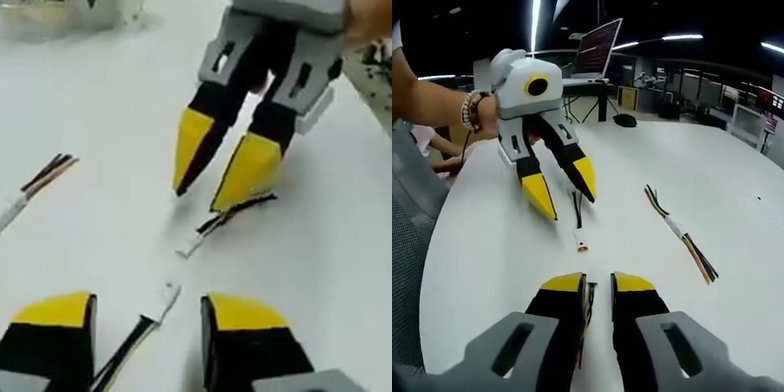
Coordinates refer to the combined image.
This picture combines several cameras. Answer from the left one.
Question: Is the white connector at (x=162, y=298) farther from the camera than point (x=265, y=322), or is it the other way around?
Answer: The white connector at (x=162, y=298)

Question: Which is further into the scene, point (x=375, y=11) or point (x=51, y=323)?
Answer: Point (x=375, y=11)

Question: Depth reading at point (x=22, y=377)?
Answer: 6 cm

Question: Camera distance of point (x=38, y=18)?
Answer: 58 cm

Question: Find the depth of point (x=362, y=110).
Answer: 41 cm

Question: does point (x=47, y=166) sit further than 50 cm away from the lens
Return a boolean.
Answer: False

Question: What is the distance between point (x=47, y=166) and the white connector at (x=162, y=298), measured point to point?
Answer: 14 cm

